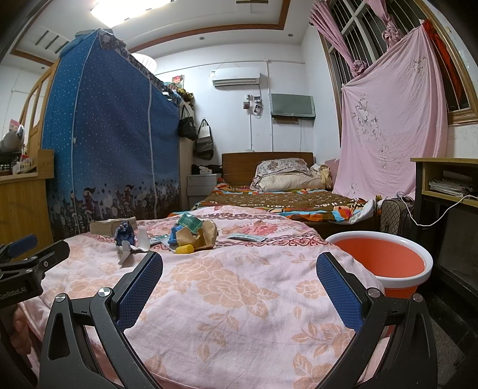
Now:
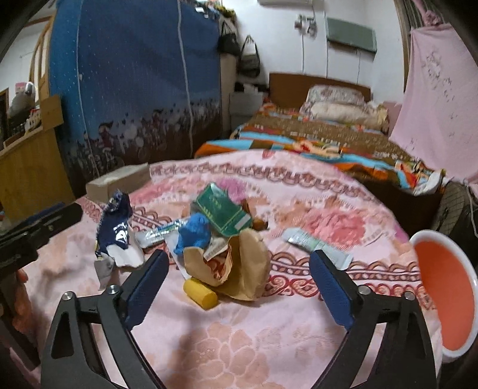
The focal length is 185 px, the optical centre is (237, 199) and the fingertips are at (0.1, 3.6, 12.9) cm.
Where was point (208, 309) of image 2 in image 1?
[190, 253]
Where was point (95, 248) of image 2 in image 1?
[115, 245]
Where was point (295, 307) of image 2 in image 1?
[233, 247]
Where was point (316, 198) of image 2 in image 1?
[248, 223]
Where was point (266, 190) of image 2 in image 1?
[216, 223]
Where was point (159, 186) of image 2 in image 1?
[147, 228]
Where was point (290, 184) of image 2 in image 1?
[231, 219]
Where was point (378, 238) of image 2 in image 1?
[287, 230]
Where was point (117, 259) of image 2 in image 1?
[133, 247]
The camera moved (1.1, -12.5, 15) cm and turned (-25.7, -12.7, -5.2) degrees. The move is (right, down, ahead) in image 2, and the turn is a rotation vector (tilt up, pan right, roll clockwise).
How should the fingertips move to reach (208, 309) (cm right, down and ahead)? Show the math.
Same point in image 1: (190, 253)
Lens distortion: too large to triangulate
Depth ≈ 11.7 cm
Right of the camera ≈ -2.1 cm
Down from the camera ≈ 8.1 cm
From the fingertips = (right, down, depth) − fingertips = (-2.1, 8.1, 11.7) − (0.1, 3.6, 12.9) = (-2.2, 4.5, -1.2) cm
Between the fingers? no
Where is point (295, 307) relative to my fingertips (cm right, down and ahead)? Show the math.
Same point in image 1: (233, 247)
Lens distortion: too large to triangulate
Depth ≈ 11.0 cm
Right of the camera ≈ 4.2 cm
Down from the camera ≈ 7.6 cm
From the fingertips = (right, down, depth) − fingertips = (4.2, 7.6, 11.0) − (0.1, 3.6, 12.9) = (4.1, 4.0, -1.9) cm
Between the fingers? no
